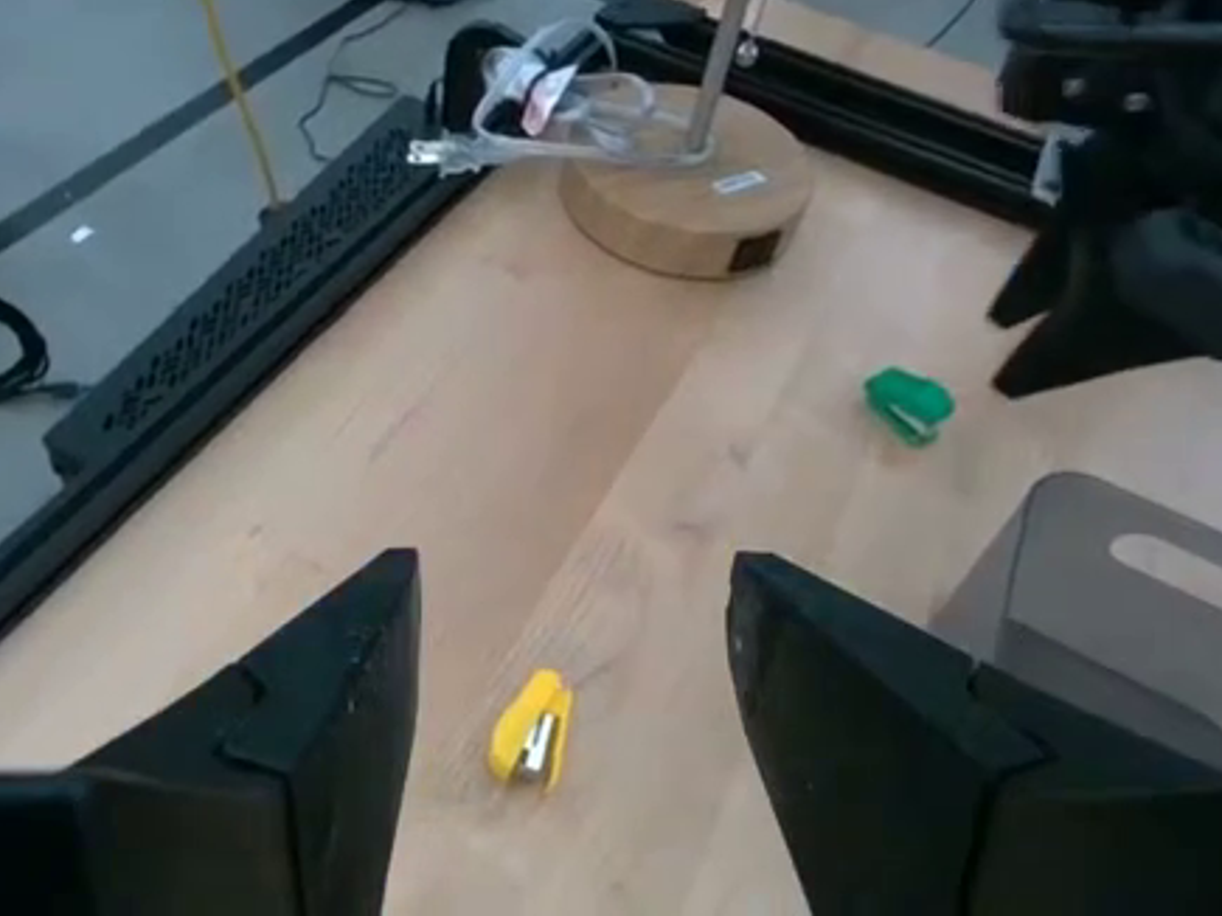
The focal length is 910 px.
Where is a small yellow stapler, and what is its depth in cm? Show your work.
Pixel: (529, 731)
Edges: (520, 783), (542, 670)
Apparent span = √((542 - 520)² + (783 - 670)²) = 115 px
Real span ≈ 3.9 cm
Distance from the camera = focal length · real span / apparent span = 910 · 3.9 / 115 = 30.9 cm
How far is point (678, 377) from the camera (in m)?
0.446
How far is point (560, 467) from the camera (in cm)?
40.7
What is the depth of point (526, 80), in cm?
52.1
